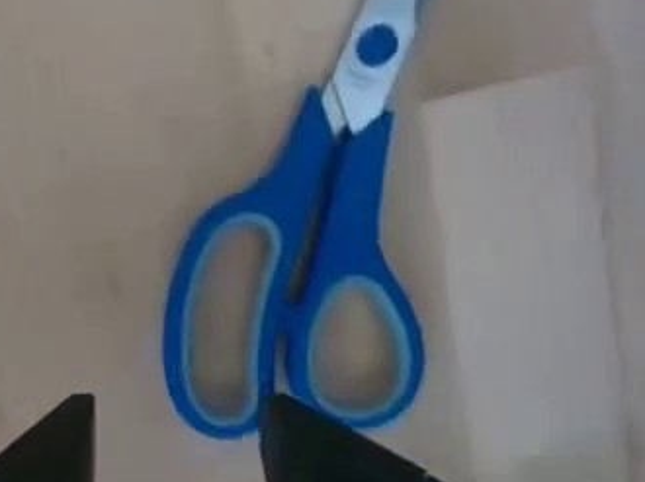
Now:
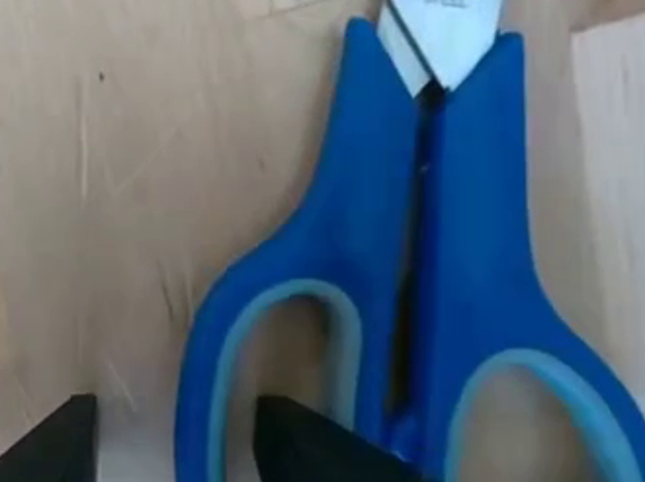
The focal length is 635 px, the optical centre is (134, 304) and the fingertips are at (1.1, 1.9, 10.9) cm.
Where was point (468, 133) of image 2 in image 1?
[357, 160]
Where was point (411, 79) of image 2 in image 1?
[335, 124]
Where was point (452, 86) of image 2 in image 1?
[354, 133]
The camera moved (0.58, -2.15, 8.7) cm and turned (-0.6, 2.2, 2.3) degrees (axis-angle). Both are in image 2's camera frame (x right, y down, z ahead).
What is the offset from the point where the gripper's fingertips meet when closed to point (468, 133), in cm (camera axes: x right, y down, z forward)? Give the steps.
Same point in image 1: (357, 160)
Lens distortion: small
Without the rotation = (357, 160) rotated by (0.6, -2.2, -2.3) degrees = (324, 147)
Shift in x = 324 − 468 = -144 px
Pixels from centre = 324 − 134 = 190 px
Depth = (focal length × move right − pixels from centre × move ahead) / shift = (635 × 0.58 − 190 × 8.7) / (-144) = (368.3 − 1653) / (-144) = -1284.7 / (-144) = 8.9 cm
Right of the camera = (x − centre x) × depth / focal length = (468 − 134) × 8.9 / 635 = 4.7 cm
Down from the camera = (y − centre y) × depth / focal length = (133 − 304) × 8.9 / 635 = -2.4 cm
From the fingertips = (right, down, depth) − fingertips = (4.7, -2.4, 8.9) − (1.1, 1.9, 10.9) = (3.6, -4.3, -2.0) cm
Is that point where the fingertips would close? no
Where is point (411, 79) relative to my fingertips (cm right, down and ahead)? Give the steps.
Same point in image 1: (335, 124)
Lens distortion: small
Without the rotation = (335, 124) rotated by (0.6, -2.2, -2.3) degrees = (302, 111)
Shift in x = 302 − 411 = -109 px
Pixels from centre = 302 − 134 = 168 px
Depth = (focal length × move right − pixels from centre × move ahead) / shift = (635 × 0.58 − 168 × 8.7) / (-109) = (368.3 − 1461.6) / (-109) = -1093.3 / (-109) = 10.0 cm
Right of the camera = (x − centre x) × depth / focal length = (411 − 134) × 10.0 / 635 = 4.4 cm
Down from the camera = (y − centre y) × depth / focal length = (79 − 304) × 10.0 / 635 = -3.5 cm
From the fingertips = (right, down, depth) − fingertips = (4.4, -3.5, 10.0) − (1.1, 1.9, 10.9) = (3.3, -5.4, -0.9) cm
Is that point where the fingertips would close? no
